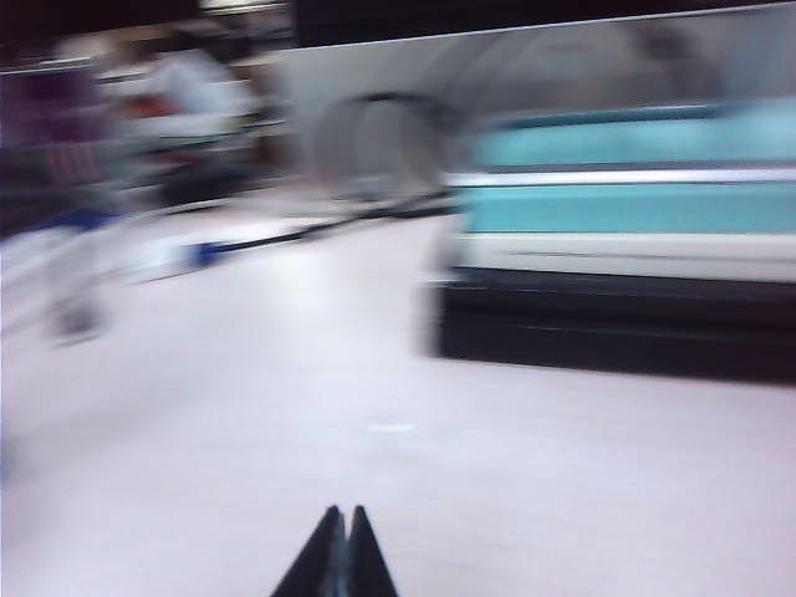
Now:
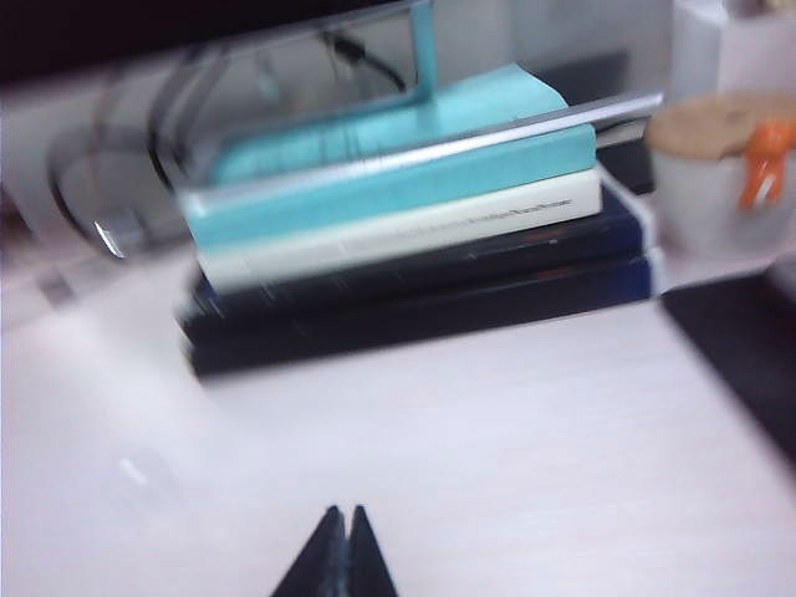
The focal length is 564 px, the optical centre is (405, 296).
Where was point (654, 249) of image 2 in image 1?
out of view
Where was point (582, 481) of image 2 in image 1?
out of view
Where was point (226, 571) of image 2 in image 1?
[457, 544]
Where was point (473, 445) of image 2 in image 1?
[733, 505]
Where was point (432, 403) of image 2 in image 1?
[684, 444]
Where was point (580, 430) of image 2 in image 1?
out of view
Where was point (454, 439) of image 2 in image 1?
[711, 491]
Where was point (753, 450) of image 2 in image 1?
out of view
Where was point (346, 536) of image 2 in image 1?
on the gripper
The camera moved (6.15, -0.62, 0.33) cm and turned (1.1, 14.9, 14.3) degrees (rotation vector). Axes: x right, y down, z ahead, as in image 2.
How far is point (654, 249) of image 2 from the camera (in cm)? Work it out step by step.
In image 1: out of view, so can't triangulate
Depth ≈ 33.4 cm
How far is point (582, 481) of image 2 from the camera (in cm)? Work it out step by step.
In image 1: out of view, so can't triangulate
Depth ≈ 24.9 cm
